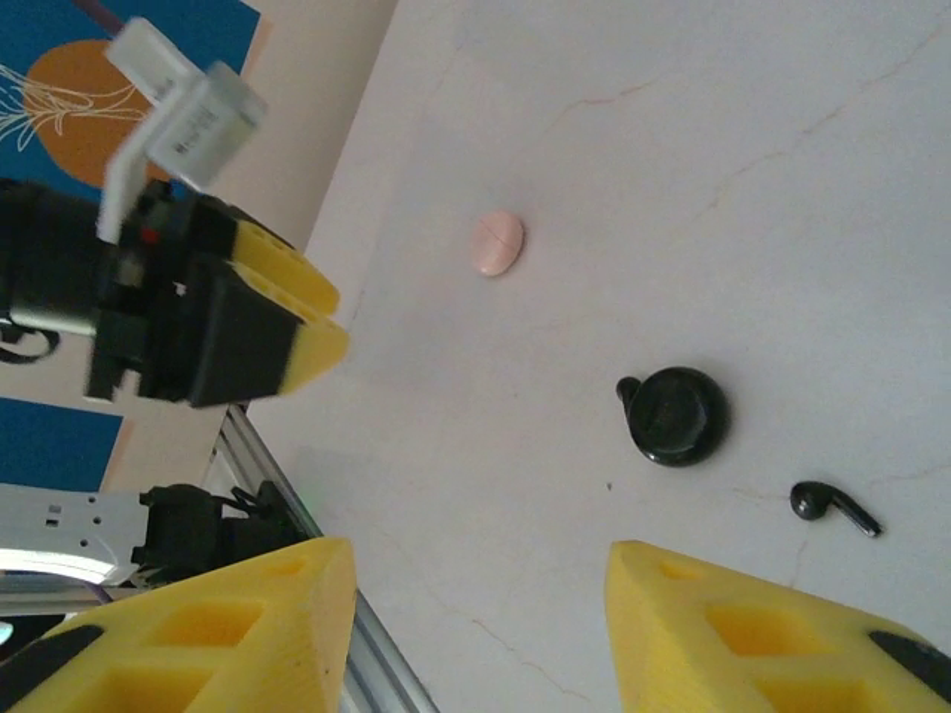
Question: Side of the black case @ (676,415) with respect to the end effector: left or right? Return JSON.
Answer: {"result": "right"}

Question: Please estimate the fingertips' distance from the loose earbud. Use centimeters. Return JSON.
Answer: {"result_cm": 19.4}

Question: With 36 centimetres more along my pointing direction, would I still be short of the black case? Return JSON.
Answer: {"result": false}

